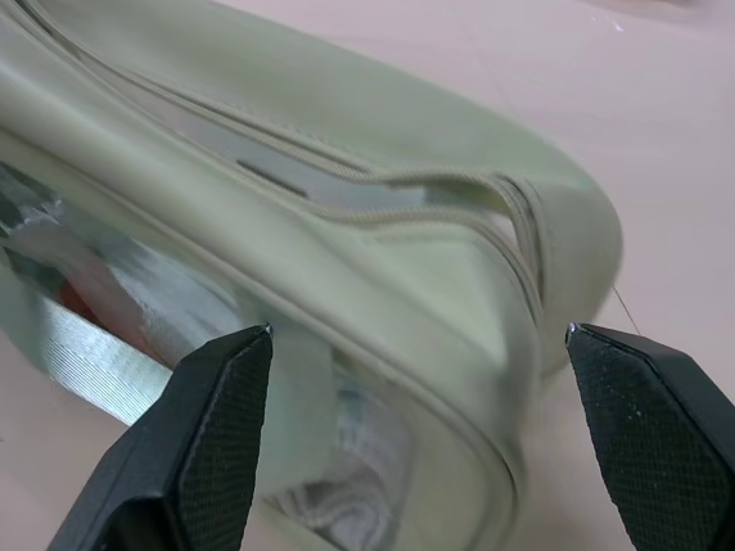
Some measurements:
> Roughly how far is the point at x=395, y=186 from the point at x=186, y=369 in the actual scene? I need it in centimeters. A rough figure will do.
7
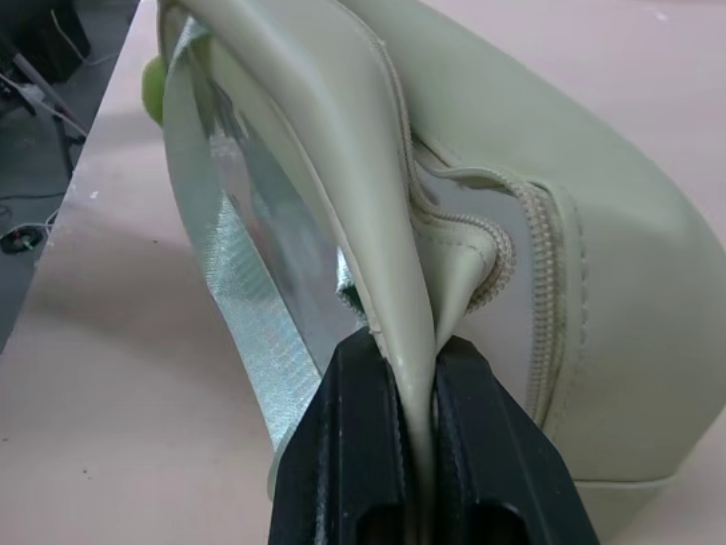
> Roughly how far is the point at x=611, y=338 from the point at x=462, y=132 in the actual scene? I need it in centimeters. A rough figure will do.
5
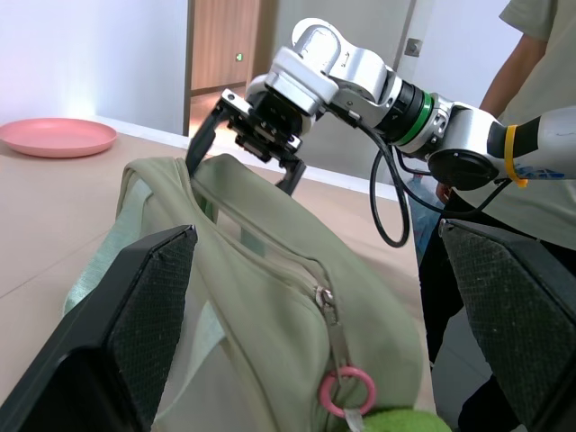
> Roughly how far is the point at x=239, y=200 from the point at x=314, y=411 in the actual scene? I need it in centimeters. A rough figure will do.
15
